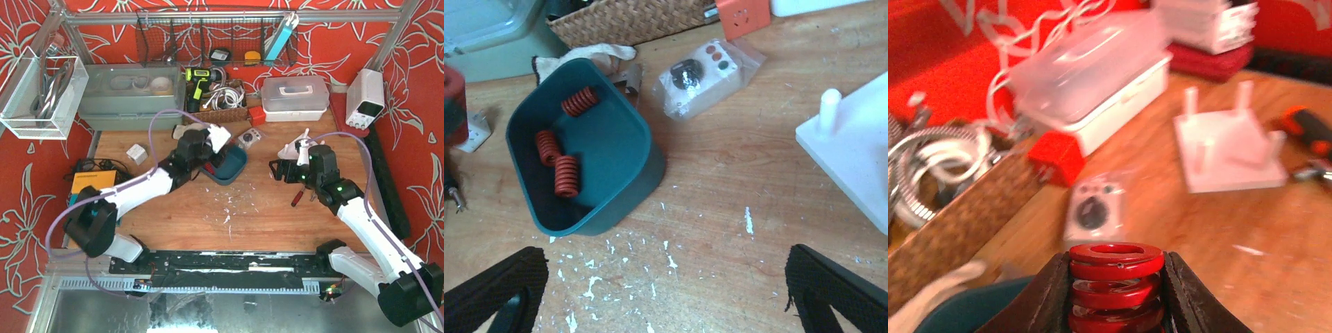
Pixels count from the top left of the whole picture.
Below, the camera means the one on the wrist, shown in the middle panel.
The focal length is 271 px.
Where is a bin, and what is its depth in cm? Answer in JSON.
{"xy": [617, 166], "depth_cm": 35.6}
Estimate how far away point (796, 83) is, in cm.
30.4
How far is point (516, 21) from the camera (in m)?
0.406
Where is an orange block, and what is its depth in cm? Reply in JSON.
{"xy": [742, 15], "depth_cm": 33.3}
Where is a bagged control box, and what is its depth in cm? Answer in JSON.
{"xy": [704, 73], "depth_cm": 31.1}
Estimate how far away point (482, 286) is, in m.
0.065
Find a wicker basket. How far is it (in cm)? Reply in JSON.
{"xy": [631, 20], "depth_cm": 39.3}
